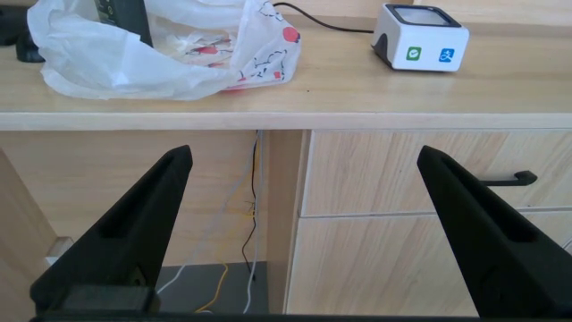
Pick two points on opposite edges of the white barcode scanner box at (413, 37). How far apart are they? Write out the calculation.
Actual size ≈ 12.4 cm
Edge pixels: (374, 35), (468, 40)
Size in pixels = √((468 − 374)² + (40 − 35)²) = 94 px
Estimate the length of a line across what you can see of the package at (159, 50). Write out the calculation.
Actual size ≈ 27.6 cm
Edge pixels: (39, 50), (299, 50)
Size in pixels = 299 − 39 = 260 px
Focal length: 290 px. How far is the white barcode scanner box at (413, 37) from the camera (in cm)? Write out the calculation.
Distance = focal length × actual size / size in pixels = 290 × 12.4 / 94 = 38.3 cm
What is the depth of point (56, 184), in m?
0.879
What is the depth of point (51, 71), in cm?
28.8
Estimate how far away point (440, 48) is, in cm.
38.0
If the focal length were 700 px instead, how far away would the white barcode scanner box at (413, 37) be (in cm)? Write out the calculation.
Distance = focal length × actual size / size in pixels = 700 × 12.4 / 94 = 92.3 cm
